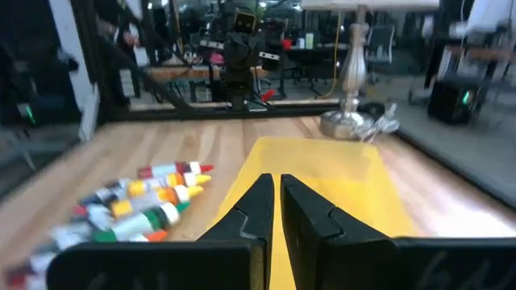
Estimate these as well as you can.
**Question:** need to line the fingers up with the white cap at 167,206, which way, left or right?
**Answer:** left

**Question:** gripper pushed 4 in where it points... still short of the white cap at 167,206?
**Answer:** yes

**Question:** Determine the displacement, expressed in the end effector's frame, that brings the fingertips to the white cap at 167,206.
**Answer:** 4.9 in left, 5.4 in down, 7.3 in forward

